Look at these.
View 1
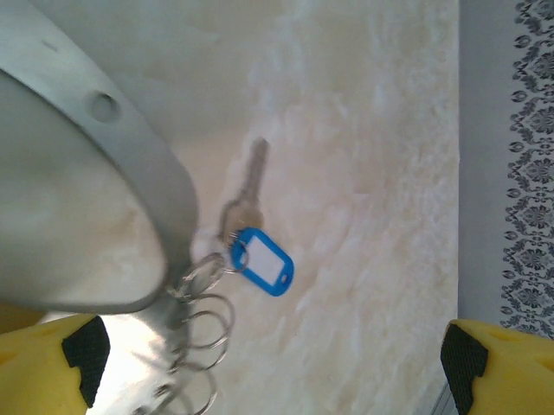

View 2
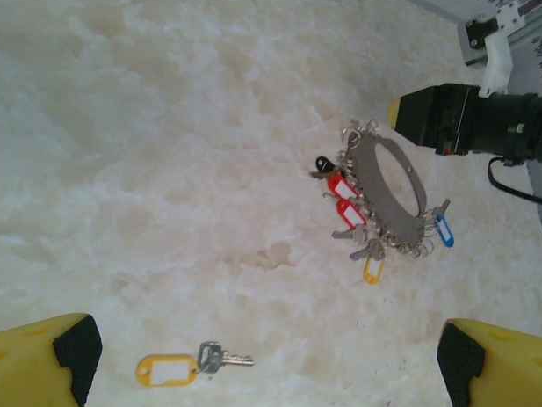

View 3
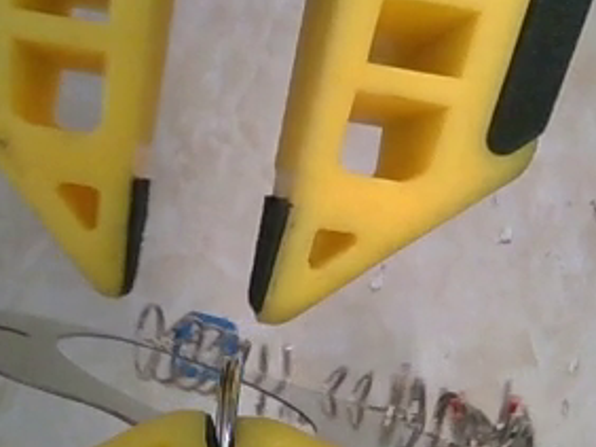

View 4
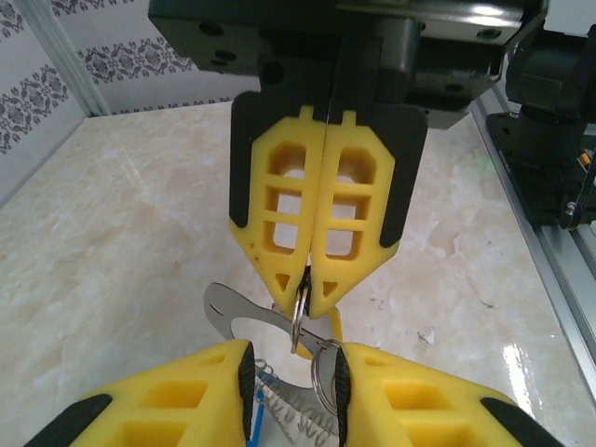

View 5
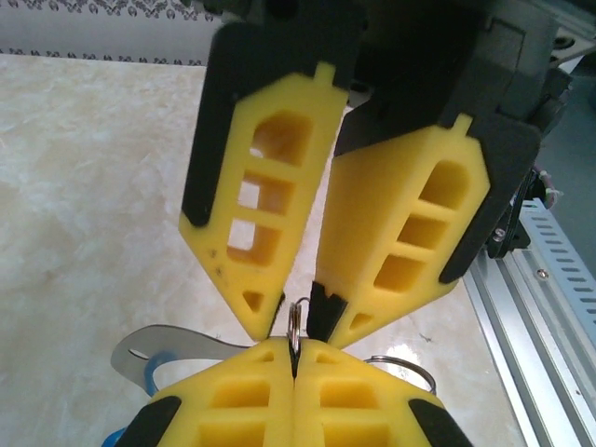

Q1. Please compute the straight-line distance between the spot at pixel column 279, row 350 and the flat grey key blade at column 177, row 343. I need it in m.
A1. 0.215 m

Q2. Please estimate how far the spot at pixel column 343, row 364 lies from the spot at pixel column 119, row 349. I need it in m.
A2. 0.242 m

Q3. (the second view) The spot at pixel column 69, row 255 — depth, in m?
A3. 0.261 m

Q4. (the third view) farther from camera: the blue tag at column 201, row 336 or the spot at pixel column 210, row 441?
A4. the blue tag at column 201, row 336

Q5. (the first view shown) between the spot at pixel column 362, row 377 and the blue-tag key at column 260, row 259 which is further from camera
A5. the spot at pixel column 362, row 377

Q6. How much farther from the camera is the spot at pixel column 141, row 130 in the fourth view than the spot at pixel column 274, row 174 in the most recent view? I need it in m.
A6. 0.583 m

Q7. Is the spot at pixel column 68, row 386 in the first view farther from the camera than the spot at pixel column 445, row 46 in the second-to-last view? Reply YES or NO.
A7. NO

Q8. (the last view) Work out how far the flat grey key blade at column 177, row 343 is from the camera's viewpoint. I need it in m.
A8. 0.273 m

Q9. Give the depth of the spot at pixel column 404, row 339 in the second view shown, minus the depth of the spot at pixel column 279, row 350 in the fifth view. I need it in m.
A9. 0.327 m

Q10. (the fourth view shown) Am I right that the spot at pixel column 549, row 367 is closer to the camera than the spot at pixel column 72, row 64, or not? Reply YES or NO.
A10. YES

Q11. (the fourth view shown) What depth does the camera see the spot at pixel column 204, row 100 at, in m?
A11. 0.765 m

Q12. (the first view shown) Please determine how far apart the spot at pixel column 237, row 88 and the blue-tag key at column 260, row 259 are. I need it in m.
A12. 0.080 m

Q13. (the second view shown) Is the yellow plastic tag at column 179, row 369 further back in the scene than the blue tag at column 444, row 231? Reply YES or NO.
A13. NO

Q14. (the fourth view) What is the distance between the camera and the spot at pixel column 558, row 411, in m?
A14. 0.247 m

